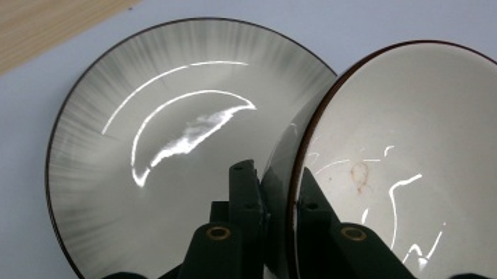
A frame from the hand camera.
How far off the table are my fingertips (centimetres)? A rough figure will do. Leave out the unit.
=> 8
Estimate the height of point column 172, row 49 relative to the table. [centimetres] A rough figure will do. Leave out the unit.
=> 2
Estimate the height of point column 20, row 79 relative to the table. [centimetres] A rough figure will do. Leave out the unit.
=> 0
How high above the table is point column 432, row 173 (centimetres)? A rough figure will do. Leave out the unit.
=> 6
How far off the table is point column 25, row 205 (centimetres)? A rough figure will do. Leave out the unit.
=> 0
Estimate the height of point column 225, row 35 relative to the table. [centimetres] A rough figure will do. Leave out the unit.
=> 3
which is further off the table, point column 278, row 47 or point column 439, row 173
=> point column 439, row 173
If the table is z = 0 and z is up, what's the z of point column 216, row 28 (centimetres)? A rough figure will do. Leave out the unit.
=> 3
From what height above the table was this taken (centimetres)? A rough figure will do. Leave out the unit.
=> 19
